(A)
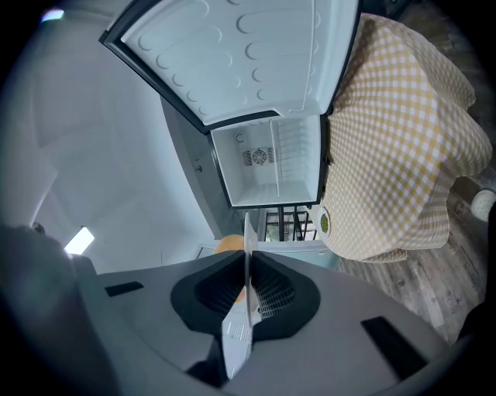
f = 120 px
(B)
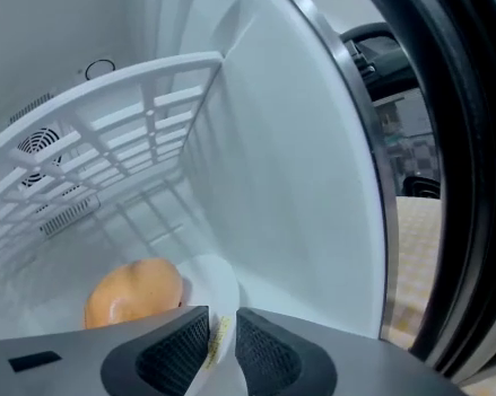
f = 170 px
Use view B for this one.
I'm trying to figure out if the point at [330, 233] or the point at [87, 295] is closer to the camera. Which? The point at [330, 233].
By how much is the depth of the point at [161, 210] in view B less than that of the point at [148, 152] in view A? 1.19 m.
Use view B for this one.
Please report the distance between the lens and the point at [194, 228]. 0.22 m.
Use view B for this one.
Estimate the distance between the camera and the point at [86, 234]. 0.16 m.
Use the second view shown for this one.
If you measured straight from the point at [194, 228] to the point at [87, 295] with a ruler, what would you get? 0.18 m.
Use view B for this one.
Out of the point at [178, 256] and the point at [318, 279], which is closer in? The point at [318, 279].
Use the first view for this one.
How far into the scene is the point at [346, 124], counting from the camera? 0.26 m.
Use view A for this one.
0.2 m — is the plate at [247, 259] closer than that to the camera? Yes.
